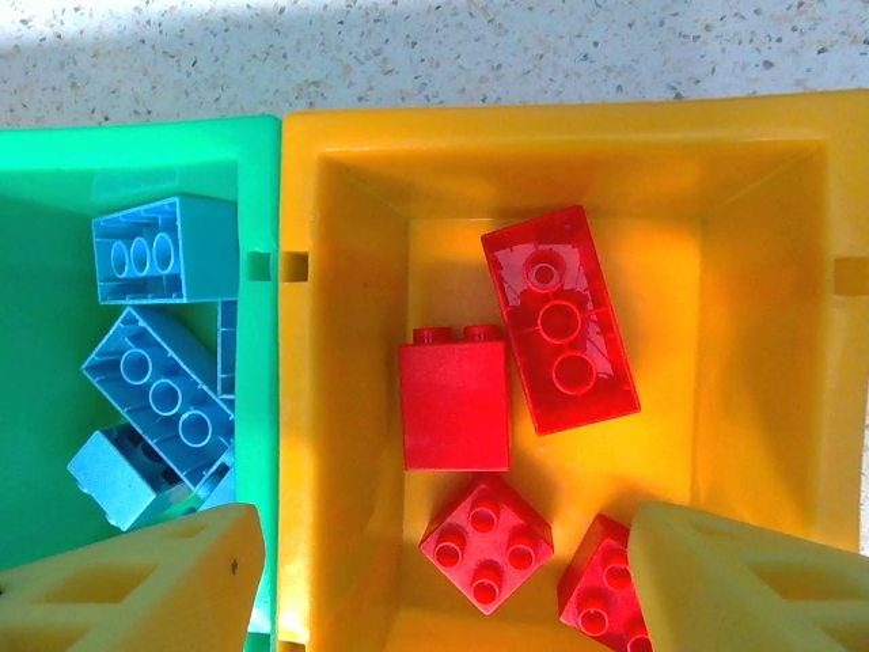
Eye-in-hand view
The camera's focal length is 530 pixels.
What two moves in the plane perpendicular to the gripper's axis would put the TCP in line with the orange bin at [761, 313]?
Right: 7.6 cm; up: 2.0 cm
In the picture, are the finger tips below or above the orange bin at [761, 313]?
Below
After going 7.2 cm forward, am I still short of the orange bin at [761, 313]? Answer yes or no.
No
